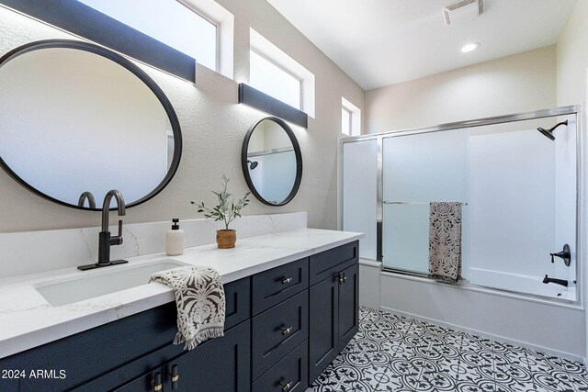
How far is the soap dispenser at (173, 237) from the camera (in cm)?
133.1
